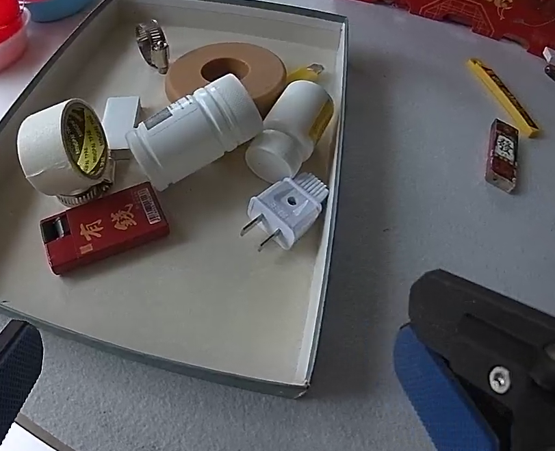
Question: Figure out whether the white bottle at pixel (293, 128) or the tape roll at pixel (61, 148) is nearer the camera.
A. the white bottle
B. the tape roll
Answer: B

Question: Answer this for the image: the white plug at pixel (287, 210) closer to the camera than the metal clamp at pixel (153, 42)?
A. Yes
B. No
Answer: A

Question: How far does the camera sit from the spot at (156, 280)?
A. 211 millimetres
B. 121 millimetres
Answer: A

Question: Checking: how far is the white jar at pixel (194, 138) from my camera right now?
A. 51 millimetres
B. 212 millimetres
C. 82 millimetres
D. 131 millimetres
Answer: B

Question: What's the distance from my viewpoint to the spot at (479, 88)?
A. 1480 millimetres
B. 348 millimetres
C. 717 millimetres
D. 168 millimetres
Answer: B

